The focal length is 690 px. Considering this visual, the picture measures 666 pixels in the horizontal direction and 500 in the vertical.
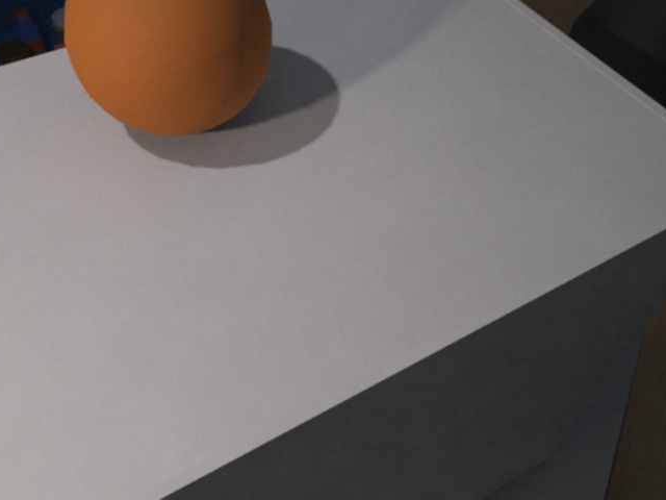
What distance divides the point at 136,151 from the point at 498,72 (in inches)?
6.28

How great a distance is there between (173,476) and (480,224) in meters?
0.14

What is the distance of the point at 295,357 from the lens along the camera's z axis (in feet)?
0.70

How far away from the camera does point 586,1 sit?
6.497 feet

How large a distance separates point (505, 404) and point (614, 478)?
3.040ft

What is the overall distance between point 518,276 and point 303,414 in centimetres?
8.9

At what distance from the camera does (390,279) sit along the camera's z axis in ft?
0.76

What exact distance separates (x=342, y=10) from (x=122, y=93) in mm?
139

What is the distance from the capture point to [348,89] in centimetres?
29.5

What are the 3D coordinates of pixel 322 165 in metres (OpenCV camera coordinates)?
(-0.004, -0.033, 0.265)

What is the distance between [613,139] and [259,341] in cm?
16.8

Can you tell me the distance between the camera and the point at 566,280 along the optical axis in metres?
0.24

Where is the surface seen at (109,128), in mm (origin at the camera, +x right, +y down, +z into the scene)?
(-89, -48, 273)

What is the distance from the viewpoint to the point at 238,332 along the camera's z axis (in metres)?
0.22

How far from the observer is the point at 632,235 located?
250 millimetres

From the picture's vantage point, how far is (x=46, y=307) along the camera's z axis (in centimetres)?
21.9

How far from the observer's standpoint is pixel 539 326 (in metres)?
0.26

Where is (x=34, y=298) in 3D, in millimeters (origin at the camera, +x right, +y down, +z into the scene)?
(-96, 16, 221)

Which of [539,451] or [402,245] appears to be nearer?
[402,245]
